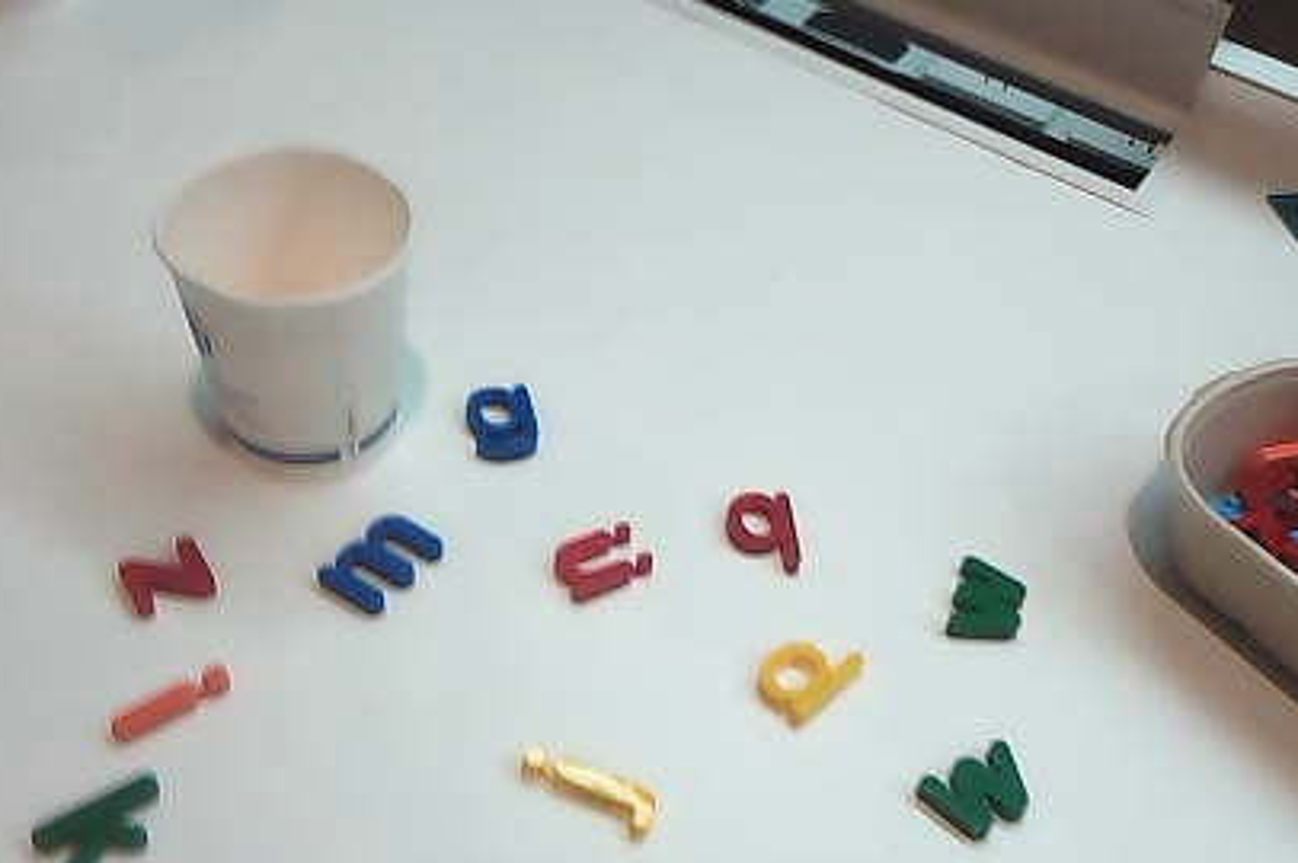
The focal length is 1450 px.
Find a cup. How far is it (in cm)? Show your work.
Location: (279, 244)
Endpoints: (282, 151), (282, 461)
Apparent size = 461 - 151 = 310 px
Real size ≈ 9.6 cm
Depth = focal length * real size / apparent size = 1450 * 9.6 / 310 = 44.9 cm
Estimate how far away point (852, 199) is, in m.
0.630
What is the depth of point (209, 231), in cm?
44.4
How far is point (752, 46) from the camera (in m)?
0.704
